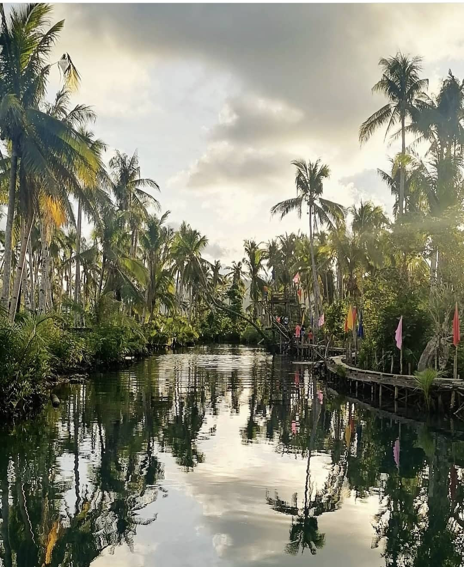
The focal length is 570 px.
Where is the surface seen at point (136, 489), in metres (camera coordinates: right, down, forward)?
(-1.64, 3.54, 9.88)

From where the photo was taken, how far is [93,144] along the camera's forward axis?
2723 centimetres

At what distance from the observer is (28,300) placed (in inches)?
1719

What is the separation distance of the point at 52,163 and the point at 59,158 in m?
0.37

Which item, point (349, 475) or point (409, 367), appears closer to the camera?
point (349, 475)

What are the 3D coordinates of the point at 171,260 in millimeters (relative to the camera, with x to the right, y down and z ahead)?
(-6099, -2279, 58031)

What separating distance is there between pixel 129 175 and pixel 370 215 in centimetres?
1846

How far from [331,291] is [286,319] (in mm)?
11509

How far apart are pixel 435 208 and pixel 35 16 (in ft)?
55.0

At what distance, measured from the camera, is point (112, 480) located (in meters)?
10.4

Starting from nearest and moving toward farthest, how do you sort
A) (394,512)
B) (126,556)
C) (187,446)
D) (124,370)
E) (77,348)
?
1. (126,556)
2. (394,512)
3. (187,446)
4. (77,348)
5. (124,370)

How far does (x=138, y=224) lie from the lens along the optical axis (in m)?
43.6

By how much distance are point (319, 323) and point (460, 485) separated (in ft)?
77.4

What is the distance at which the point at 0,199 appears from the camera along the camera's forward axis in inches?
866

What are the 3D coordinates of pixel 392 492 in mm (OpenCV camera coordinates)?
(2837, 3688, 10156)

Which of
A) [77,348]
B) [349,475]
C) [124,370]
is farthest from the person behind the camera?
[124,370]

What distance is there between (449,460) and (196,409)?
27.1ft

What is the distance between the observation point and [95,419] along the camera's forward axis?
627 inches

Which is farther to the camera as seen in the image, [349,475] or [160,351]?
[160,351]

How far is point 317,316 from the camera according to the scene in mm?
44656

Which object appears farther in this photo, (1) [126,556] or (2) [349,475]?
(2) [349,475]

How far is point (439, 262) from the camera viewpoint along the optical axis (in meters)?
19.7

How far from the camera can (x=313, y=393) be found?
22875 mm
